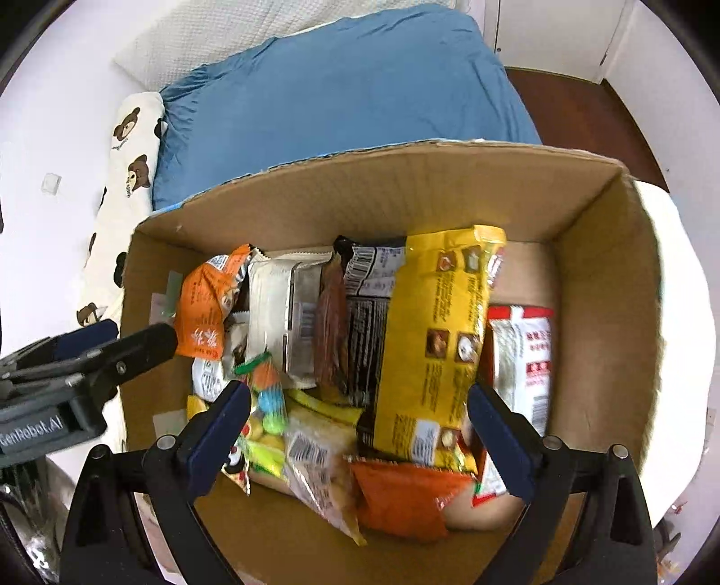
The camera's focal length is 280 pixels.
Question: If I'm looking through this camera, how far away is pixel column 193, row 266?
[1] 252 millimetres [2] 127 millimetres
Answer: 1

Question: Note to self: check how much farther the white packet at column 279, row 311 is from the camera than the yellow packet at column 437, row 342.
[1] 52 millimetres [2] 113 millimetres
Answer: 1

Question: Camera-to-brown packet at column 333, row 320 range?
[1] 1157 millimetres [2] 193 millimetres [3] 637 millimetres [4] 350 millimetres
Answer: 2

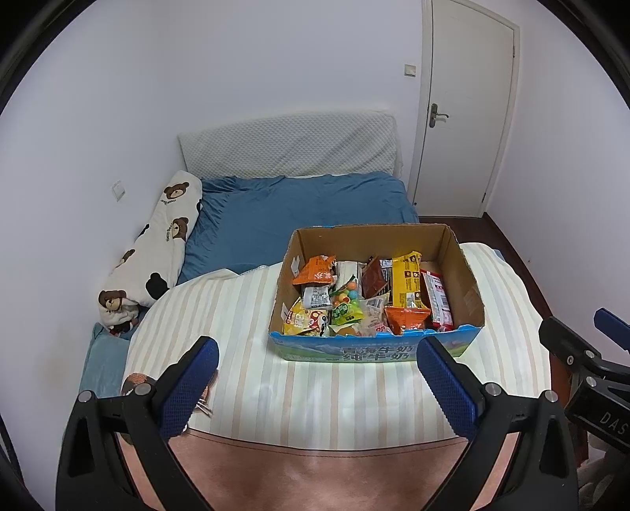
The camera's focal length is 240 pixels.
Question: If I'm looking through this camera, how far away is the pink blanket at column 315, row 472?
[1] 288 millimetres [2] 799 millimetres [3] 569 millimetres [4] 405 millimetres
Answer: 1

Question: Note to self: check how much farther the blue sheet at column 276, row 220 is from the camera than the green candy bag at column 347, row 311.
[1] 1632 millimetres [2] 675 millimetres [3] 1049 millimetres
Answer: 3

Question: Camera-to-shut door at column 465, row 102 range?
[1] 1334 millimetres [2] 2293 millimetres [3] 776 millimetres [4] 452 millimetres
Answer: 1

